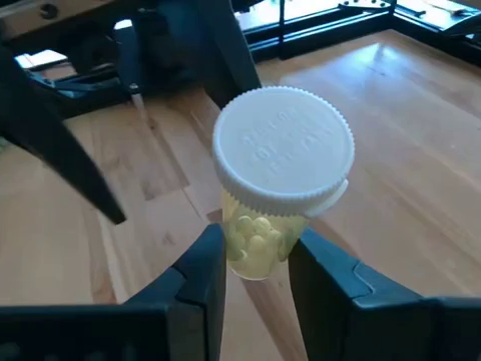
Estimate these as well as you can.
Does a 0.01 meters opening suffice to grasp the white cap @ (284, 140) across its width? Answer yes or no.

No.

